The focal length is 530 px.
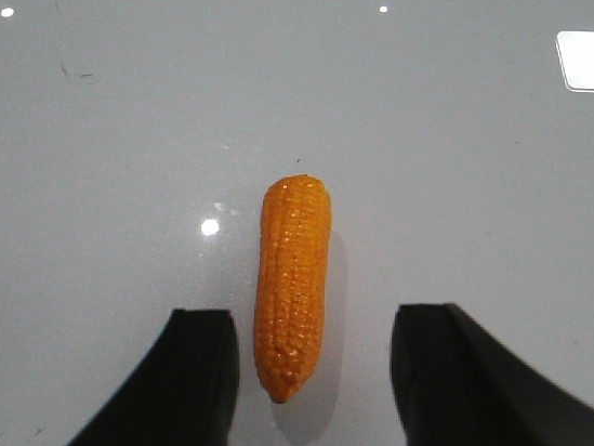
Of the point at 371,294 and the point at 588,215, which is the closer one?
the point at 371,294

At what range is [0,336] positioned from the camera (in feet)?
1.08

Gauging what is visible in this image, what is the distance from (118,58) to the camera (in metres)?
0.45

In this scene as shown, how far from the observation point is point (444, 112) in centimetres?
41.1

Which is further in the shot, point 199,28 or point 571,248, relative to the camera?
point 199,28

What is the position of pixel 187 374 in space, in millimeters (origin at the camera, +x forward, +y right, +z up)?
(90, -18, -25)

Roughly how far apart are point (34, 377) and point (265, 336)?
0.467ft

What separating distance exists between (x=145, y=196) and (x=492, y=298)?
243mm

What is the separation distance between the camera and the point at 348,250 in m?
0.35

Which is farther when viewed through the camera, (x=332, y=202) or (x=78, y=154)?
(x=78, y=154)

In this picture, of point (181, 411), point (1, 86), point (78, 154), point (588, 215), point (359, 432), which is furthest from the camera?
point (1, 86)

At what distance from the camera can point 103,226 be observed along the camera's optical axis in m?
0.37

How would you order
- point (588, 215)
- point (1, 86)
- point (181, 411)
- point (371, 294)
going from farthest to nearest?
point (1, 86) → point (588, 215) → point (371, 294) → point (181, 411)

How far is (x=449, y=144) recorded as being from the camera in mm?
394

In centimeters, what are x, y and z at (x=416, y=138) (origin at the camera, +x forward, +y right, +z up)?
(39.9, 9.0, 6.4)

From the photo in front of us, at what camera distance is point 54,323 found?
13.13 inches

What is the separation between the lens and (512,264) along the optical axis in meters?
0.34

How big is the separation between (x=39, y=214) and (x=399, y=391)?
33.6cm

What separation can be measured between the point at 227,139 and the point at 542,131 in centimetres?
23.7

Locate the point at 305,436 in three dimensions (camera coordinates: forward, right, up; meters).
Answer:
(0.295, 0.005, -0.116)

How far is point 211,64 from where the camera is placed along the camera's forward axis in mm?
447

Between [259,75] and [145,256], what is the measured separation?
0.18 m

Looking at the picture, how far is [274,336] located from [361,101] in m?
0.22
